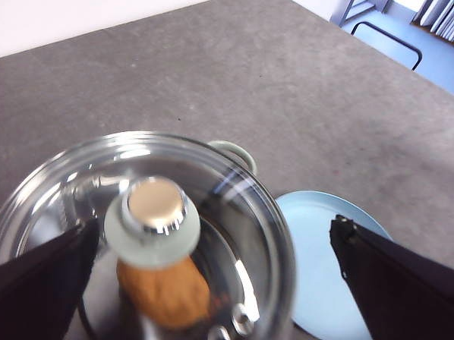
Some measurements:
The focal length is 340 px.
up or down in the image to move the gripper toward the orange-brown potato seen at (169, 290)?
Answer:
down
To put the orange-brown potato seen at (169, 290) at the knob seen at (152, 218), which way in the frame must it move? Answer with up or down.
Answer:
up
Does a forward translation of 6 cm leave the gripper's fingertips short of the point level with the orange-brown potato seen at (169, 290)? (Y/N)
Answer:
Y
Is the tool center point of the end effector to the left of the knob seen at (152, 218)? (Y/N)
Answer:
N
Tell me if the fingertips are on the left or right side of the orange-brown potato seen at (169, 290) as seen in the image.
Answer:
right
